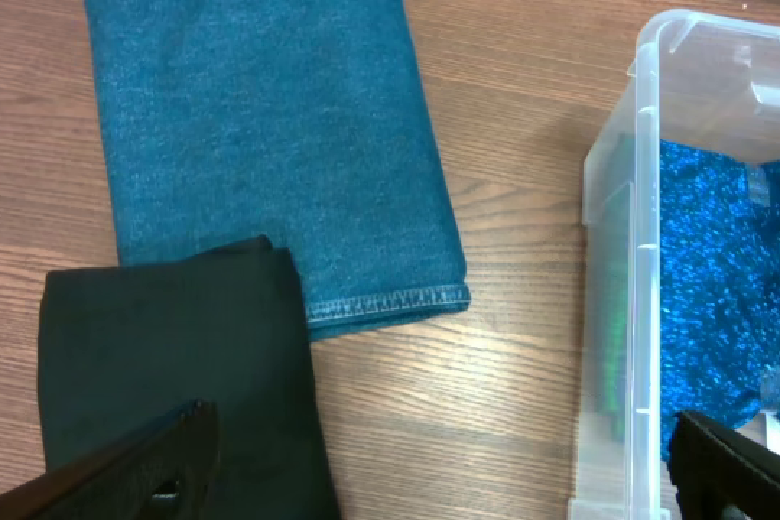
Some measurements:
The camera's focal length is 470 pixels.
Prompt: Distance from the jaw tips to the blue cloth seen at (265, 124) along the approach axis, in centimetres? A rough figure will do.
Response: Around 26cm to go.

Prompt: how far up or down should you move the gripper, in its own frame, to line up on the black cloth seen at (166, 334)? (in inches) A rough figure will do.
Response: You'd move 3in down.

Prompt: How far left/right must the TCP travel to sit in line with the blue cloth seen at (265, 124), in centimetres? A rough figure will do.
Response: Around 12cm left.

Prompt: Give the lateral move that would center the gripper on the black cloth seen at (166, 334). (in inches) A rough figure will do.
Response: Maybe 6in left.

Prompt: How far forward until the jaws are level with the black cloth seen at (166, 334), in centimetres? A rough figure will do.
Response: 14cm more.

